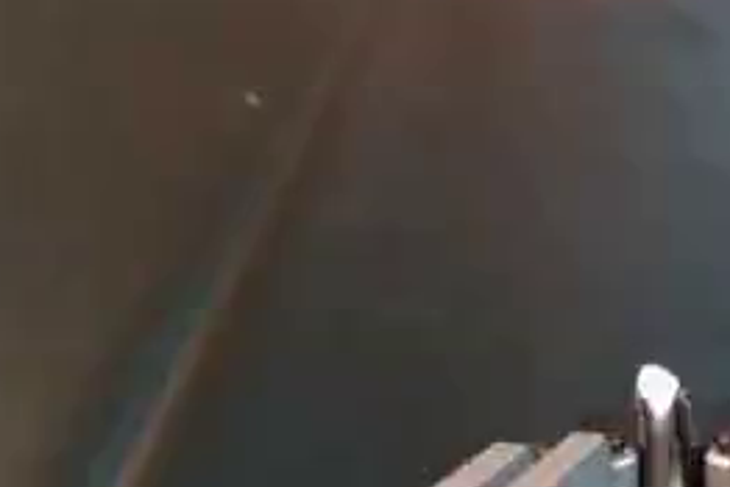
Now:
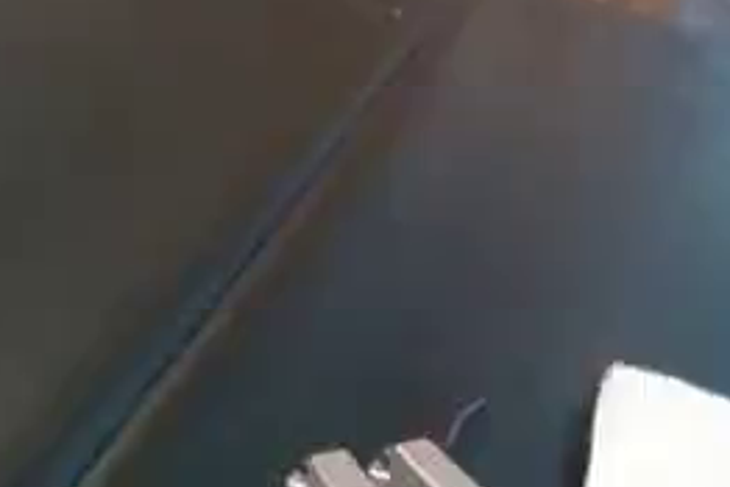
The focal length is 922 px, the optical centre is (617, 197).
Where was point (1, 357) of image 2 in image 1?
out of view
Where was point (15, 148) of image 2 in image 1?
out of view
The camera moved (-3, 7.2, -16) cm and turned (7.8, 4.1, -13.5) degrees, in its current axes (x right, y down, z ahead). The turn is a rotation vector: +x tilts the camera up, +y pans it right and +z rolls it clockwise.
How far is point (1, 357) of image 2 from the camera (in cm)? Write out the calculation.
In image 1: out of view, so can't triangulate
Depth by eye: about 24.0 cm
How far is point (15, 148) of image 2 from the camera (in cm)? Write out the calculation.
In image 1: out of view, so can't triangulate
Depth by eye: about 30.9 cm
